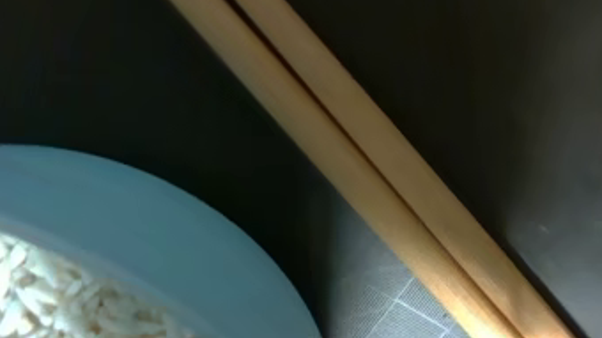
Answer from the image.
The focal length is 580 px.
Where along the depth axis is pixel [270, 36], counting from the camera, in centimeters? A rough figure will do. Looks like 10 centimetres.
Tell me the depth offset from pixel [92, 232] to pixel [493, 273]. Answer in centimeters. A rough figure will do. The gap is 3 centimetres.
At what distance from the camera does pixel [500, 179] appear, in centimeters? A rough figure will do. Pixel [500, 179] sits about 10 centimetres away.
